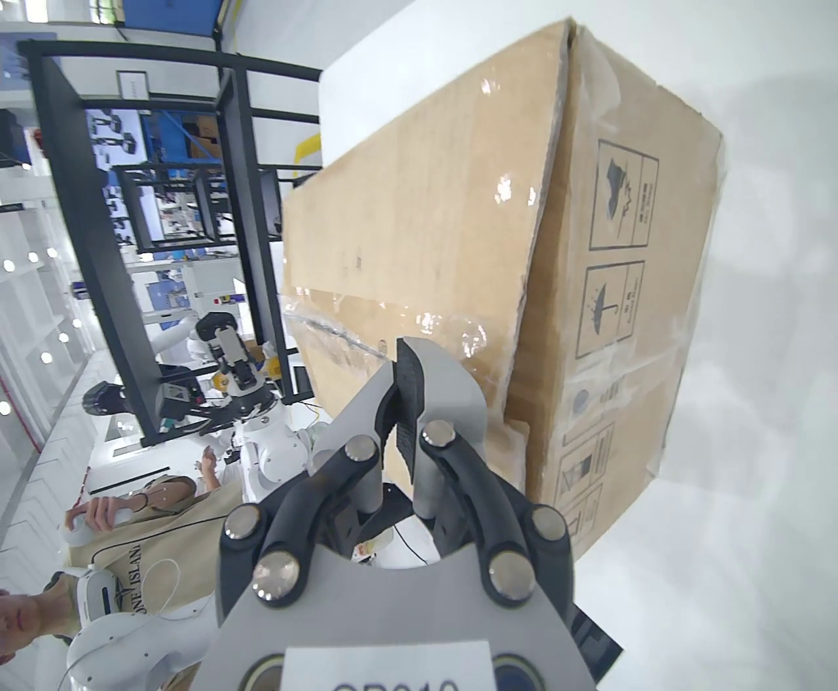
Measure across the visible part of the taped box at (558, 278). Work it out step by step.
Real size: about 25.6 cm
Edge pixels: (344, 155), (686, 352)
Size in pixels = sqrt((686 - 344)^2 + (352 - 155)^2) = 395 px
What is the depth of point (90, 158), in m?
0.638
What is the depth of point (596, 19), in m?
0.195
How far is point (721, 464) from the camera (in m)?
0.203
